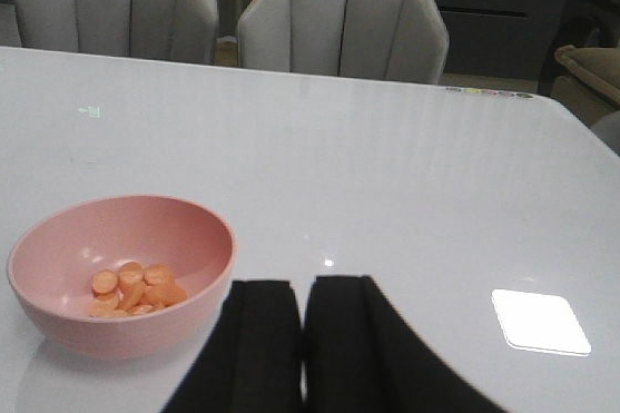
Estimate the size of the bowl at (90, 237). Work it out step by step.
True size ≈ 12.3 cm
Edge pixels: (8, 276), (229, 276)
Size in the image = 229 - 8 = 221 px
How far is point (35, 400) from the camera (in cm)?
30.8
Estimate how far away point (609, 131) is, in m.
0.745
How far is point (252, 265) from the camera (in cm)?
43.2
